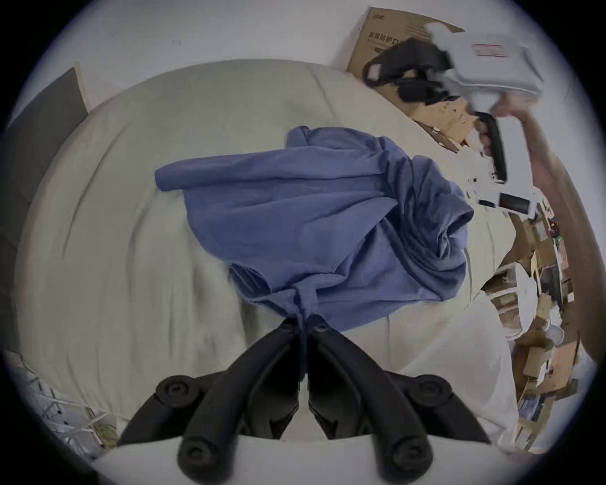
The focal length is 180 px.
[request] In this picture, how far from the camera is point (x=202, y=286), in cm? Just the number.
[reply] 14.2
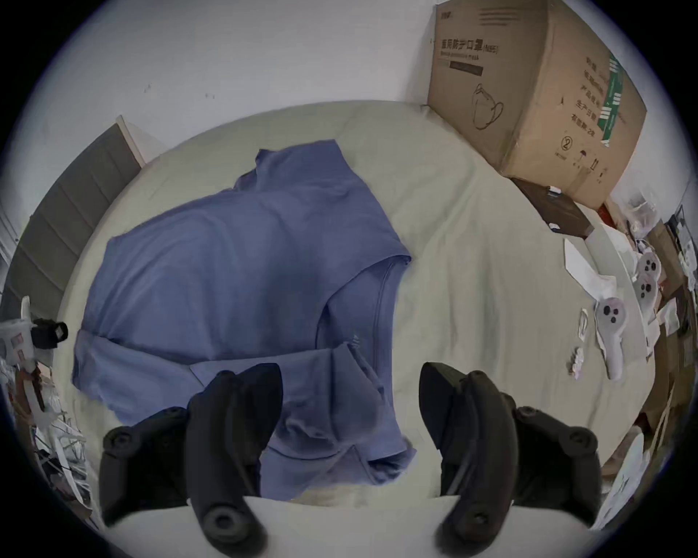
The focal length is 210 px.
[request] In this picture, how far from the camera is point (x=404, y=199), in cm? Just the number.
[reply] 26.8
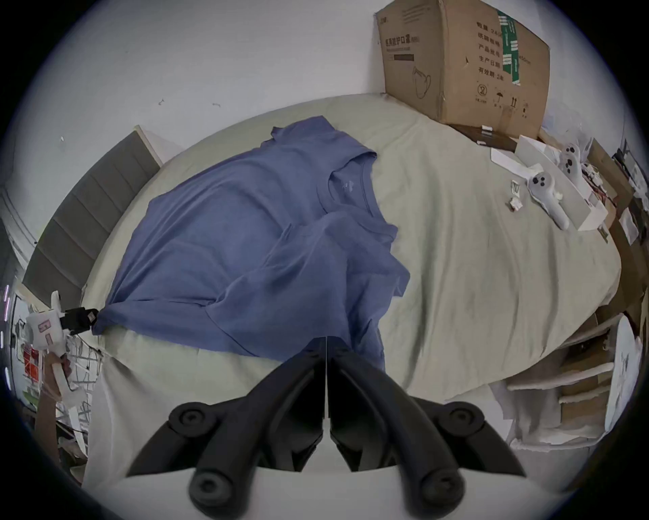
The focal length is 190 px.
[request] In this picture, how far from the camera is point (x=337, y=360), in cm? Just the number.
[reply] 8.1
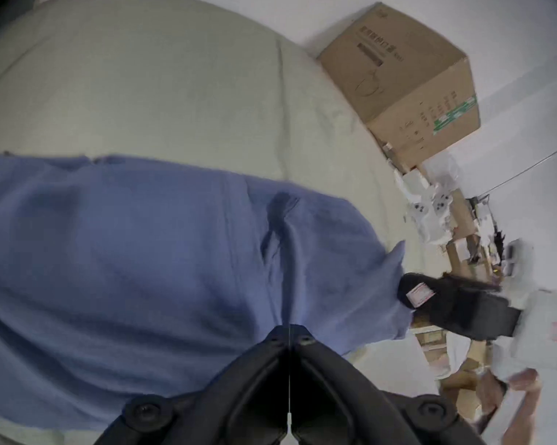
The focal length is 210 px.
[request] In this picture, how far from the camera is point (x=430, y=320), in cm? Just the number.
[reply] 14.9
